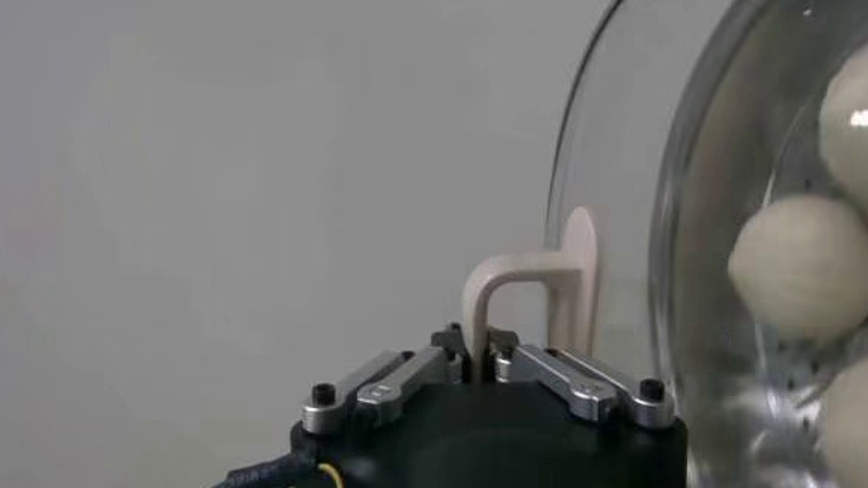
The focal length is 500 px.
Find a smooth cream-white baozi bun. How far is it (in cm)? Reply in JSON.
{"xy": [805, 258], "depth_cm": 25.6}
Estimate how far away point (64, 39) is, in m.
0.521
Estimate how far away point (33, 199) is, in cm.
53.8
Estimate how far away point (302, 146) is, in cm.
52.1
